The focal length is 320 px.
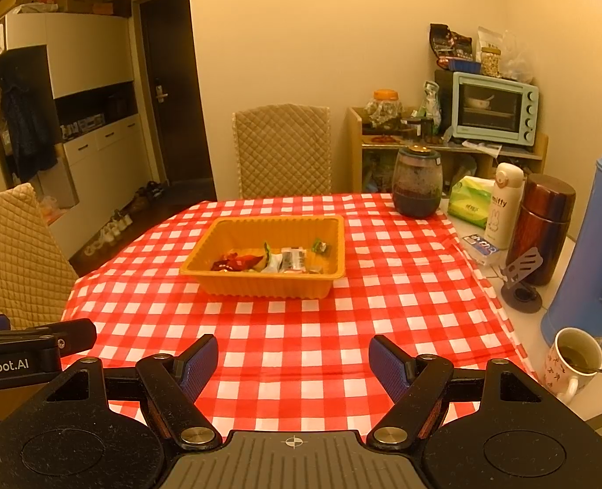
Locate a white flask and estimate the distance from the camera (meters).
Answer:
[502, 206], 0.602 meters

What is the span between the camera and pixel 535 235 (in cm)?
50.0

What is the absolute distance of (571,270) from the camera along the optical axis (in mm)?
374

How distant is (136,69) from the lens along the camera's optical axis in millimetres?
2714

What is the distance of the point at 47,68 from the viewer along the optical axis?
1575 mm

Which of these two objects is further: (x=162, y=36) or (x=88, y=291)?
(x=162, y=36)

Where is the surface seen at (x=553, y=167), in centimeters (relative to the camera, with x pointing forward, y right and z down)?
(112.2, 113.3, -36.3)

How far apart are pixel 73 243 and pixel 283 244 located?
2196 mm

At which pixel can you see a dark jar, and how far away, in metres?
(417, 182), 0.737 metres

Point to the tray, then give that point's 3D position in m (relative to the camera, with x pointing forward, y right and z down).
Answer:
(211, 239), at (0.642, -0.179, -0.011)

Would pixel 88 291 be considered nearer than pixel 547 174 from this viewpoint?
Yes

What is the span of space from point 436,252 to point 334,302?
0.263 m

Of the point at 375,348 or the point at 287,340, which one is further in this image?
the point at 287,340

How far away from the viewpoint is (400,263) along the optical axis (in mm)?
620

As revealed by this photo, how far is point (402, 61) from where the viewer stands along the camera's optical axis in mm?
1392

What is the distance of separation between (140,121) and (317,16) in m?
2.409

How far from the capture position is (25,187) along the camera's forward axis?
852 mm

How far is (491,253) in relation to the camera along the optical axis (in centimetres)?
58.3

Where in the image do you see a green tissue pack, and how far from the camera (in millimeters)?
(469, 202), 749 millimeters

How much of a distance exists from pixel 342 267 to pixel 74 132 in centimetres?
278.2

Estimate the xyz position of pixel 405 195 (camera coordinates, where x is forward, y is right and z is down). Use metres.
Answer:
(0.763, 0.252, -0.119)

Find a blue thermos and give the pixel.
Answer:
(601, 239)

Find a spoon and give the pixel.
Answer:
(571, 364)
